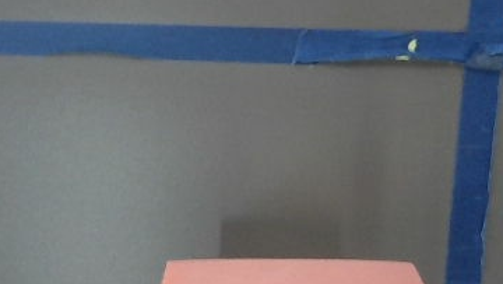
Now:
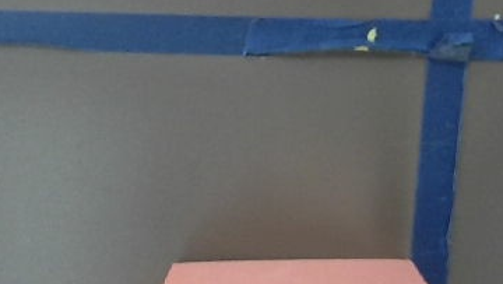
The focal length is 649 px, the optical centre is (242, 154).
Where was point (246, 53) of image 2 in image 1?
[296, 62]
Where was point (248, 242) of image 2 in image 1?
[295, 235]
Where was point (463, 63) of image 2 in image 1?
[498, 72]
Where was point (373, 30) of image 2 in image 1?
[414, 40]
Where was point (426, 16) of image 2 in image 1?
[463, 27]
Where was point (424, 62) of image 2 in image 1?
[460, 70]
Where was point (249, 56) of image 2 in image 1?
[298, 64]
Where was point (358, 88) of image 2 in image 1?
[399, 94]
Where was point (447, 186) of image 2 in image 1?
[482, 186]
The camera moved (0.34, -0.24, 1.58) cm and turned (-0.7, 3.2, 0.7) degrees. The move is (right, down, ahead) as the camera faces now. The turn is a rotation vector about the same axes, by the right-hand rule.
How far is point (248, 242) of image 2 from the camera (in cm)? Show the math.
Same point in image 1: (295, 235)
Lens distortion: small
Corrected for the turn = (295, 235) rotated by (0.7, -3.2, -0.7) degrees = (260, 226)
Parallax in y = 226 - 242 = -16 px
Pixels from centre = 226 - 154 = 72 px
Depth = (focal length · move down - pixels from centre · move ahead) / parallax = (649 · (-0.24) - 72 · 1.58) / (-16) = (-155.76 - 113.76) / (-16) = -269.52 / (-16) = 16.8 cm
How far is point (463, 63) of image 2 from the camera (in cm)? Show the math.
Same point in image 1: (498, 72)
Lens distortion: small
Corrected for the turn = (498, 72) rotated by (0.7, -3.2, -0.7) degrees = (456, 63)
Parallax in x = 456 - 463 = -7 px, too small to triangulate
Depth by eye ≈ 16.2 cm
